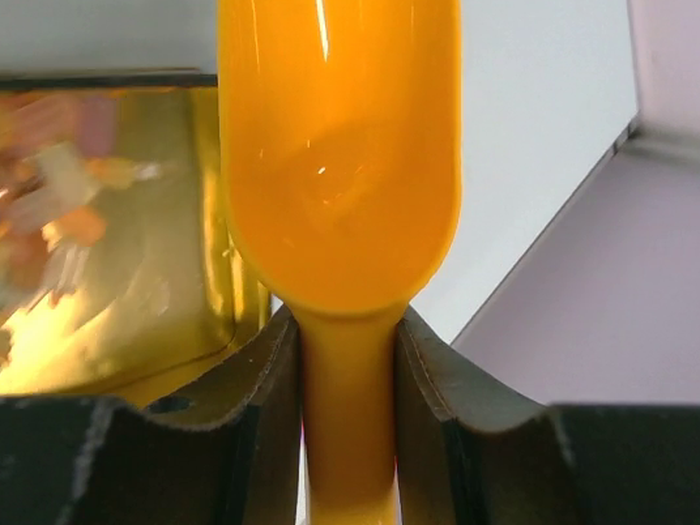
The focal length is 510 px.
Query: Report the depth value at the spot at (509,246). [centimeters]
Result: About 49.3 centimeters.
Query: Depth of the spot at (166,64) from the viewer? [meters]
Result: I'd estimate 0.244 meters.
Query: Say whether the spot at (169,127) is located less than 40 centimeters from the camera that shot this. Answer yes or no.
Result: yes
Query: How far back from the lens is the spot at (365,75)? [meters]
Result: 0.114 meters, roughly.
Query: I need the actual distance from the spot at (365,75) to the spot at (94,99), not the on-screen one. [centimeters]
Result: Close to 15.6 centimeters.
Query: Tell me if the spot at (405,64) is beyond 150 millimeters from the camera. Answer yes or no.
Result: no
